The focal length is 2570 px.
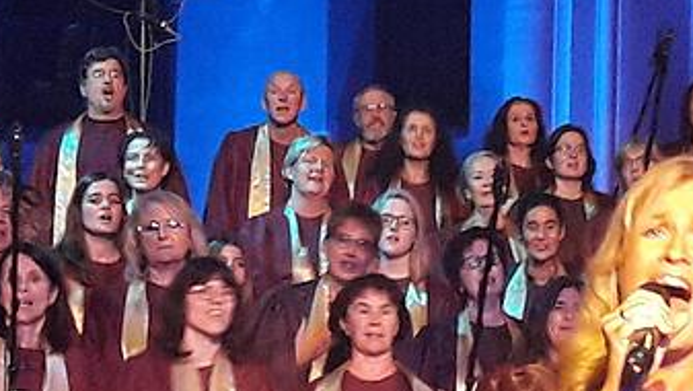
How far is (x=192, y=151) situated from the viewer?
1590 centimetres

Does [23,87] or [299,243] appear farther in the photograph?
[23,87]

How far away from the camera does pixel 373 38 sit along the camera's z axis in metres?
16.2

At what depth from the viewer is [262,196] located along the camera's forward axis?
11.3 m

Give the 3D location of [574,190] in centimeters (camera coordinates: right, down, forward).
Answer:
(96, -2, 1081)

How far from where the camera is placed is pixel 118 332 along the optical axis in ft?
29.5

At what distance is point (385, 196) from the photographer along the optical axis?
951 cm

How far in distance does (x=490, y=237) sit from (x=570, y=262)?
1.90 m

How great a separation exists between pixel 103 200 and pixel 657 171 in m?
5.80

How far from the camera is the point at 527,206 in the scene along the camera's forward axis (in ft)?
32.9

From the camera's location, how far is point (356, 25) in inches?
637

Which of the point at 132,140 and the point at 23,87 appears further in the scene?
the point at 23,87

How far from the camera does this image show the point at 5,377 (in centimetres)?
809

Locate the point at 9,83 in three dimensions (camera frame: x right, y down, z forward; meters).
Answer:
(-2.08, -0.69, 15.97)

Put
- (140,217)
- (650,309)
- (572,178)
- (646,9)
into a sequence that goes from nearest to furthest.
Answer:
(650,309)
(140,217)
(572,178)
(646,9)

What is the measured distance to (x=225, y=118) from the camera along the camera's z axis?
1588 centimetres

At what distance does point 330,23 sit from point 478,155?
5.56 m

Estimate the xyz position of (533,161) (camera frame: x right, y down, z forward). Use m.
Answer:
(0.81, -0.15, 11.17)

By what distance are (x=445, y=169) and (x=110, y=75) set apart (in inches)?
57.8

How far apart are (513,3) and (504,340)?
6.35 m

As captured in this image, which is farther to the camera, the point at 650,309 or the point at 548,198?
the point at 548,198

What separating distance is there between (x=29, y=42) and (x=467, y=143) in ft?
9.27

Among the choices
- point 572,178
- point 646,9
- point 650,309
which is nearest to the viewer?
point 650,309
